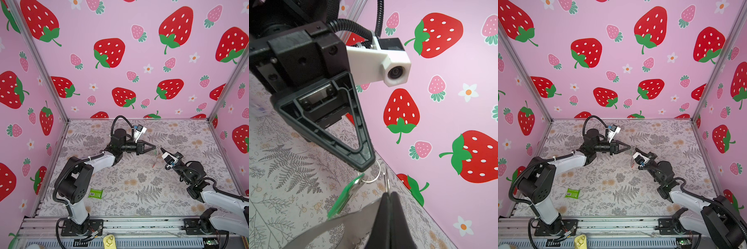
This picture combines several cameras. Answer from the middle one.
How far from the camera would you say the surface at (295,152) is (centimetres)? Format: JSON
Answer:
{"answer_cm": 39.7}
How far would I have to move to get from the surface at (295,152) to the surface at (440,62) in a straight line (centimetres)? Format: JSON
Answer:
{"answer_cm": 57.0}
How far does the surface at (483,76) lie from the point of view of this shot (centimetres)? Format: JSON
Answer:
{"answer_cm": 44.0}
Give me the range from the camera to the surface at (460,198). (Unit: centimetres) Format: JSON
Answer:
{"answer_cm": 47.5}
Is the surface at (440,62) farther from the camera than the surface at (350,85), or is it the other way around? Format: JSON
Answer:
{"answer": "surface at (440,62)"}
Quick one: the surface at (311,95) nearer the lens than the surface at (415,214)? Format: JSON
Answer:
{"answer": true}
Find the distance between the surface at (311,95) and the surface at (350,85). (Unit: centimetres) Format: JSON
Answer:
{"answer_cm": 3.4}
